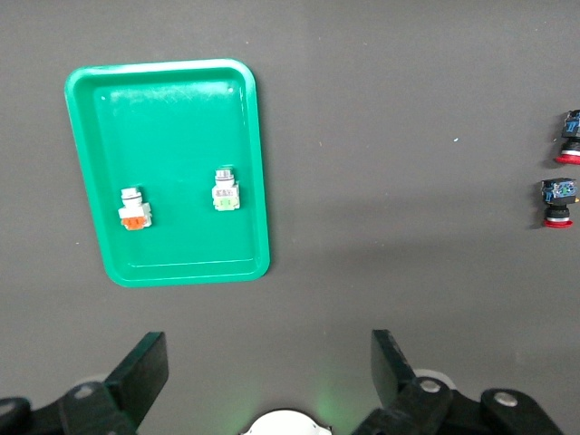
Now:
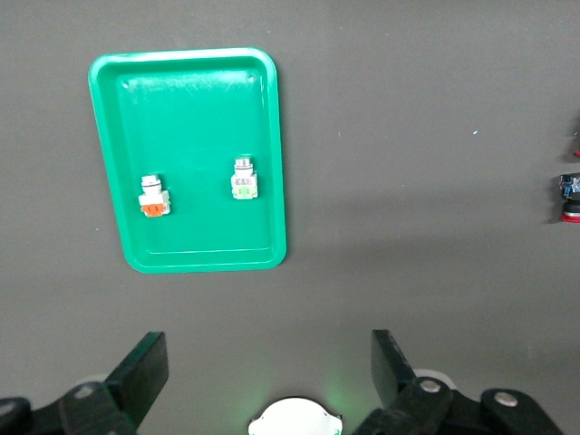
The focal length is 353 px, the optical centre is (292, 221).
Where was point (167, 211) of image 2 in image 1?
[148, 224]
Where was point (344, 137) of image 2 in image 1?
[326, 146]
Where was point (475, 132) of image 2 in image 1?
[456, 140]
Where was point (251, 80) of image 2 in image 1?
[230, 91]
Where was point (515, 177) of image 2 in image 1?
[497, 183]
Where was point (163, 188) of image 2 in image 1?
[144, 201]
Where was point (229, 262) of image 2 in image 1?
[212, 274]
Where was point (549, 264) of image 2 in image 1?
[534, 269]
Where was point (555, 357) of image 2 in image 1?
[543, 362]
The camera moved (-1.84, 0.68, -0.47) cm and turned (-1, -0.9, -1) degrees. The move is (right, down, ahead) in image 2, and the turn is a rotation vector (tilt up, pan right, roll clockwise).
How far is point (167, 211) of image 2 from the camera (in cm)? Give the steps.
Match in image 1: (148, 224)
Lens distortion: small
Corrected for the turn = (148, 224) rotated by (1, 0.9, 1) degrees = (154, 215)
Shift in x = 154 - 167 = -13 px
Pixels from centre = 154 - 292 = -138 px
Depth = (focal length * move right - pixels from centre * move ahead) / shift = (353 * (-1.84) - (-138) * (-0.47)) / (-13) = (-649.52 - 64.86) / (-13) = -714.38 / (-13) = 55.0 cm
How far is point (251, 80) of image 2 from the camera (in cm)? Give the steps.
Match in image 1: (230, 91)
Lens distortion: small
Corrected for the turn = (230, 91) rotated by (1, 0.9, 1) degrees = (238, 83)
Shift in x = 238 - 251 = -13 px
Pixels from centre = 238 - 292 = -54 px
Depth = (focal length * move right - pixels from centre * move ahead) / shift = (353 * (-1.84) - (-54) * (-0.47)) / (-13) = (-649.52 - 25.38) / (-13) = -674.9 / (-13) = 51.9 cm
